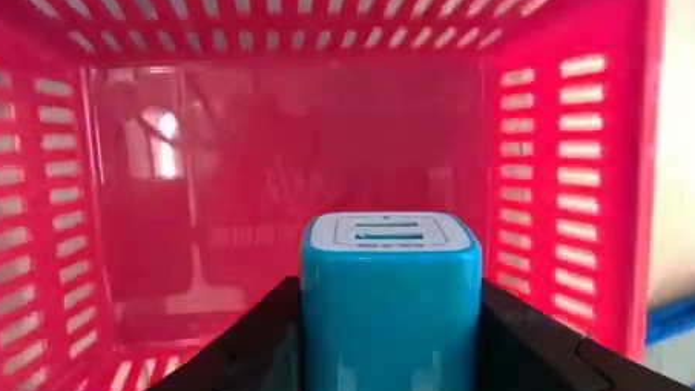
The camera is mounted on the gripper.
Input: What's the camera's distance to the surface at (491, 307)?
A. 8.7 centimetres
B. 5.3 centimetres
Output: A
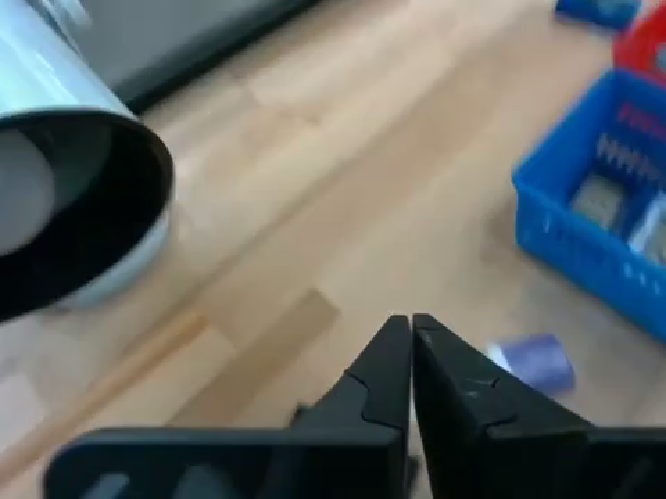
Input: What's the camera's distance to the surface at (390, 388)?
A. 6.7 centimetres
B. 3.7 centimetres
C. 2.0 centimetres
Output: A
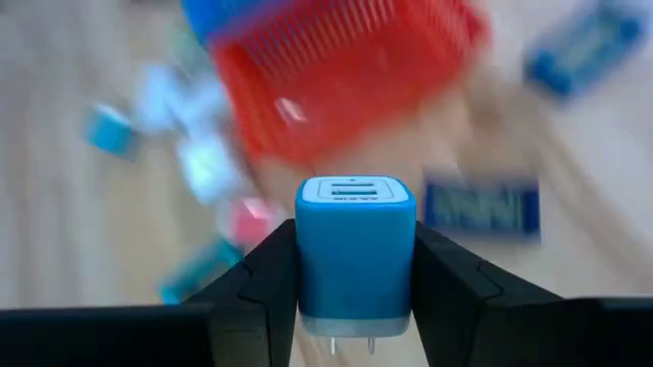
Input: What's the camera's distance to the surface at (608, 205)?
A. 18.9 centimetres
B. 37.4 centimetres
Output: A
